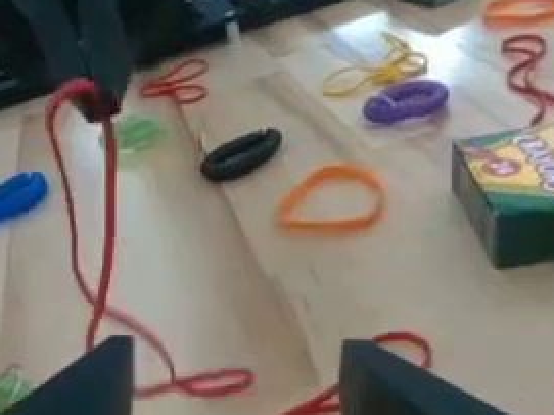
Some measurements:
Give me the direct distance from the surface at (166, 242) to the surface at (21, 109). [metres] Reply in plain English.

Straight line: 0.329 meters.

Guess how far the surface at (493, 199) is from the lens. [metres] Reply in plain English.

0.297 meters.

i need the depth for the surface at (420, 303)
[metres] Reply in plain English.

Close to 0.291 meters.

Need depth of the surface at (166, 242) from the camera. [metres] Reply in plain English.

Its depth is about 0.368 meters.

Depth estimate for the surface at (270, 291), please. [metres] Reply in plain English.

It's about 0.316 meters away.

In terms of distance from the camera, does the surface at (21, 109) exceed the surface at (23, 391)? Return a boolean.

true

